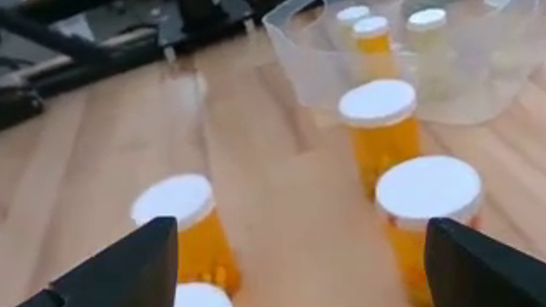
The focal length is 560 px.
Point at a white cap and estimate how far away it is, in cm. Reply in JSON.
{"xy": [429, 188], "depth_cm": 25.3}
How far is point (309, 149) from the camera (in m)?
0.44
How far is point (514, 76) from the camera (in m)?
0.41
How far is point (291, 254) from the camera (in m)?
0.34
